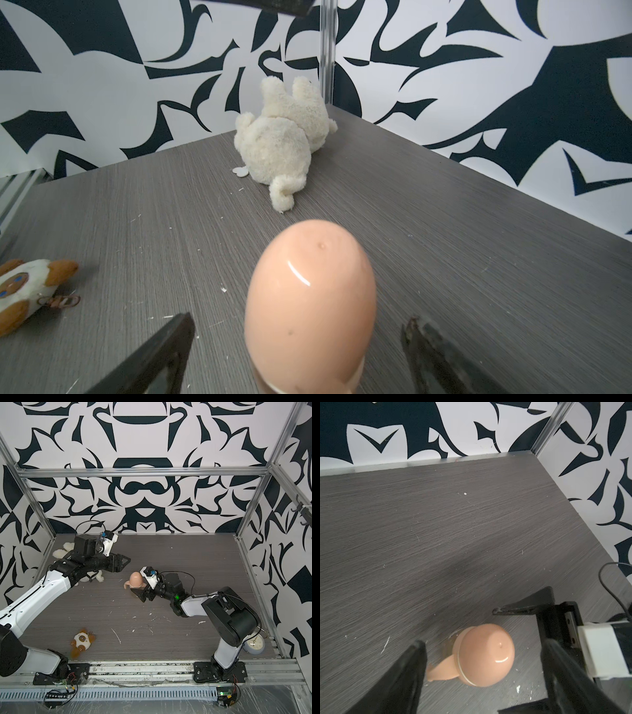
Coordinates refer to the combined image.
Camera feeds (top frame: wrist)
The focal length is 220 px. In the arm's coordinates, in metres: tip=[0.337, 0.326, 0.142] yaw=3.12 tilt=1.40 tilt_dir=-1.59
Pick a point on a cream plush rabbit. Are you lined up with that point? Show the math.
Cream plush rabbit: pixel (280, 149)
Where the gripper would land if lowered vertically: (306, 324)
Gap right in the picture ≈ -0.039 m
Gap up in the picture ≈ 0.250 m
Picture right, in the arm's axes = (cos(yaw), sin(yaw)) = (cos(3.12), sin(3.12)) = (-1.000, 0.022)
Picture up, in the arm's axes = (-sin(yaw), cos(yaw)) = (-0.022, -1.000)
Move = gap right × picture right + gap up × picture up = -0.039 × (-1.000, 0.022) + 0.250 × (-0.022, -1.000) = (0.034, -0.251) m
Goal = tip + move = (0.337, 0.326) + (0.034, -0.251) = (0.371, 0.075) m
Length of the move = √(0.034² + (-0.251)²) = 0.253 m
Lined up (within 0.02 m)? 0.253 ≥ 0.02, so no
